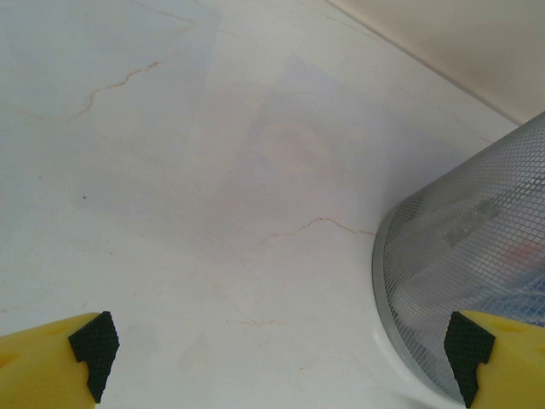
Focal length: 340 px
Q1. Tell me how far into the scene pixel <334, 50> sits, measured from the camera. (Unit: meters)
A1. approx. 0.406 m

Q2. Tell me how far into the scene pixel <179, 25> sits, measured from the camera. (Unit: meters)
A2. approx. 0.333 m

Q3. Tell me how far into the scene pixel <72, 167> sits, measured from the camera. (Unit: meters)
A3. approx. 0.250 m

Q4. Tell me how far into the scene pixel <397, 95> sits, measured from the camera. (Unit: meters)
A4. approx. 0.418 m

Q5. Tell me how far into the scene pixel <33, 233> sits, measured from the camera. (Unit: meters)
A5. approx. 0.226 m

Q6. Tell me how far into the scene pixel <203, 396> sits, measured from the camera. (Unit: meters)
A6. approx. 0.228 m

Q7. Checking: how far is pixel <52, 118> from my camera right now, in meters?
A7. approx. 0.257 m

